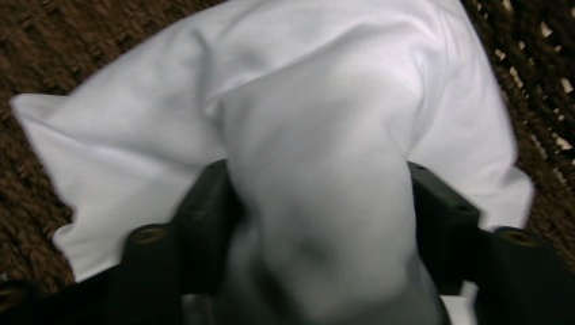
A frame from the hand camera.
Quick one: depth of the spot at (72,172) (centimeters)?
10.6 centimeters
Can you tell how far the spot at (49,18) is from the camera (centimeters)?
12.7 centimeters
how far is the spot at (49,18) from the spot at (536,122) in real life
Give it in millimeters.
228 millimeters
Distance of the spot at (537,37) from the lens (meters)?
0.138 meters
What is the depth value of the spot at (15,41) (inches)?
5.0 inches
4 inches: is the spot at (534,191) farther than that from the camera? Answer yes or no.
yes
